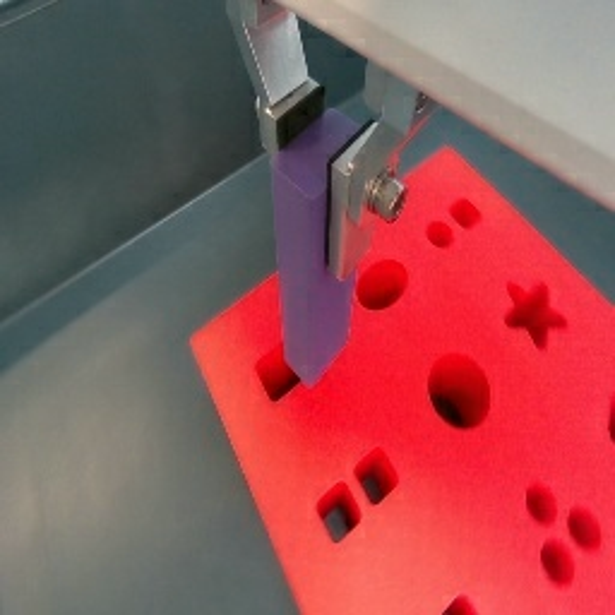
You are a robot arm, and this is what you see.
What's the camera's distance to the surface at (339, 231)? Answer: In camera coordinates, the surface at (339, 231) has a depth of 0.130 m.
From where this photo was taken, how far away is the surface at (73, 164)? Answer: The surface at (73, 164) has a depth from the camera of 0.293 m.
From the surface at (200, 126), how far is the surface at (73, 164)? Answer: A straight line from the surface at (200, 126) to the surface at (73, 164) would be 0.106 m long.
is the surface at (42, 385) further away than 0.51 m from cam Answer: No.
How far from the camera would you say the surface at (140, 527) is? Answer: The surface at (140, 527) lies at roughly 0.242 m from the camera.
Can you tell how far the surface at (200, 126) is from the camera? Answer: The range from the camera to the surface at (200, 126) is 0.335 m.
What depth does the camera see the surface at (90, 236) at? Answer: The surface at (90, 236) sits 0.324 m from the camera.
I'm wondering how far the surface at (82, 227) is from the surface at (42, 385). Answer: distance from the surface at (42, 385) to the surface at (82, 227) is roughly 0.102 m
